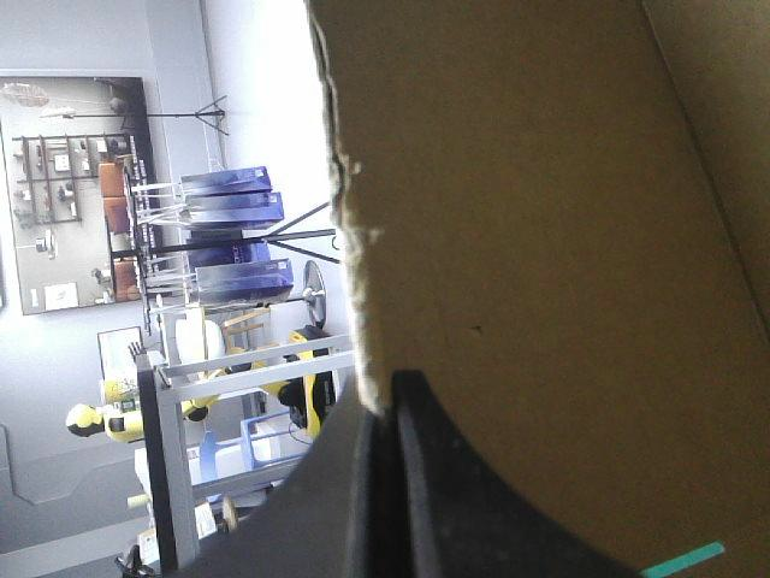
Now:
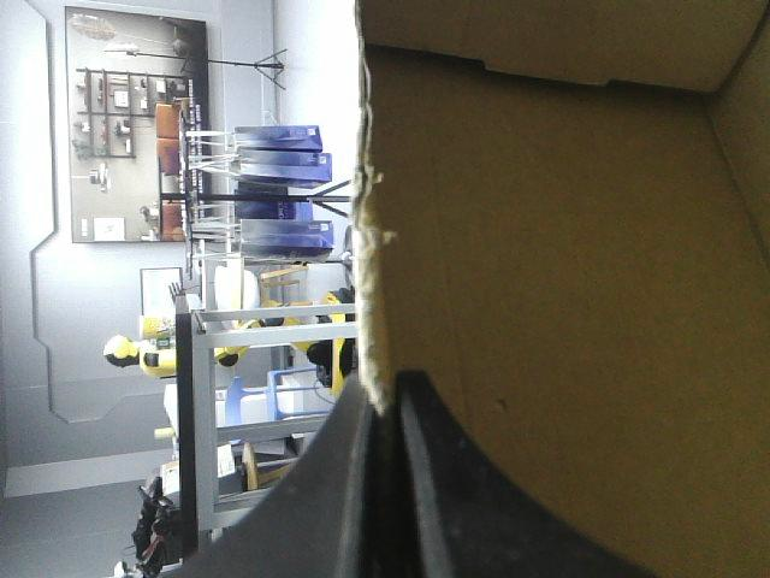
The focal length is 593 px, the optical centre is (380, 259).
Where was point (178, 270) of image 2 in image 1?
[137, 329]
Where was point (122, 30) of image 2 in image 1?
[56, 95]
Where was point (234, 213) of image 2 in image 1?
[188, 263]
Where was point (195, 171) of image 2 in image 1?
[145, 226]
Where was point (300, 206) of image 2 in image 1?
[255, 248]
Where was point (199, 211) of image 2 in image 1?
[152, 265]
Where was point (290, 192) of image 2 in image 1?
[244, 234]
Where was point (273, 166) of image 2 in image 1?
[224, 211]
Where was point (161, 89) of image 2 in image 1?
[102, 149]
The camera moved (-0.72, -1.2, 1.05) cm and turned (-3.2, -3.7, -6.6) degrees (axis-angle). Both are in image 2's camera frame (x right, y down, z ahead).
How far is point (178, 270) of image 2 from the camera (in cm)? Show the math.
Same point in image 1: (137, 329)
Lens distortion: small
Corrected for the turn = (137, 329) rotated by (3.2, 3.7, 6.6) degrees = (177, 269)
Shift in x = 177 − 178 = -1 px, too small to triangulate
Depth by eye ≈ 577.2 cm
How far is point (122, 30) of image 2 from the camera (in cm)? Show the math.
Same point in image 1: (56, 95)
Lens distortion: small
Corrected for the turn = (56, 95) rotated by (3.2, 3.7, 6.6) degrees = (121, 31)
Shift in x = 121 − 122 = -1 px, too small to triangulate
Depth by eye ≈ 559.6 cm
